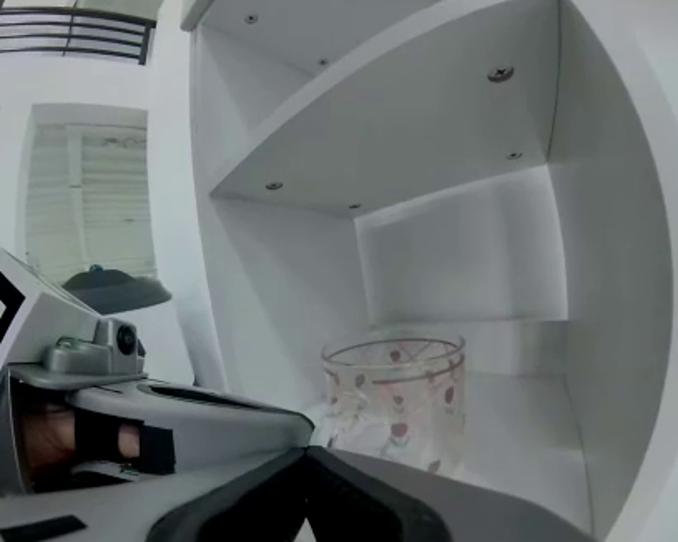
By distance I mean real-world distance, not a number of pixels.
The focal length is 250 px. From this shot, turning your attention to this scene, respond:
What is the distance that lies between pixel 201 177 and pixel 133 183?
3304 millimetres

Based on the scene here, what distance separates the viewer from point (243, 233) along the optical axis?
0.750ft

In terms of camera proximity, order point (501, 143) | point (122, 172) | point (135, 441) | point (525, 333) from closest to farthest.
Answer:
point (135, 441), point (501, 143), point (525, 333), point (122, 172)

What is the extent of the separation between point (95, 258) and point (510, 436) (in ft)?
16.935

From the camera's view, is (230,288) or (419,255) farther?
(419,255)

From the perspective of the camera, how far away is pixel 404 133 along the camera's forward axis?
0.176 m

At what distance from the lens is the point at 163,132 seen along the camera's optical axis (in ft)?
3.657

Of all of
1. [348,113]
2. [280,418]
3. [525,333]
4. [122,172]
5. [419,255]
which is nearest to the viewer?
[280,418]

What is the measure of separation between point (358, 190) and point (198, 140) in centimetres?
16.7

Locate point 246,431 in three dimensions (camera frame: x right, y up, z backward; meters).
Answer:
(-0.036, -0.063, -0.082)

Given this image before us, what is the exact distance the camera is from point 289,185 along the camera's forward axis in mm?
230

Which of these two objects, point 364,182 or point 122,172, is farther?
point 122,172

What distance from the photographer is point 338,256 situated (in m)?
0.340

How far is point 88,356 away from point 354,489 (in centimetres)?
12.7

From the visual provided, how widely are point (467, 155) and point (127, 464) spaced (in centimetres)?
30.8

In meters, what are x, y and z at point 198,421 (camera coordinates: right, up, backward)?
(-0.052, -0.054, -0.072)

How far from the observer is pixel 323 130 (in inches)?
6.26

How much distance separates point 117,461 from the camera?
5.6 centimetres

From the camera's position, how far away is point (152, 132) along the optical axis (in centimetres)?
129.8

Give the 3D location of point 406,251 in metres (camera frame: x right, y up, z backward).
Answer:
(0.097, 0.029, -0.367)

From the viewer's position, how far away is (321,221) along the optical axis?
323mm

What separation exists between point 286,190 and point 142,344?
64.9cm

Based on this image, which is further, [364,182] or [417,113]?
[364,182]
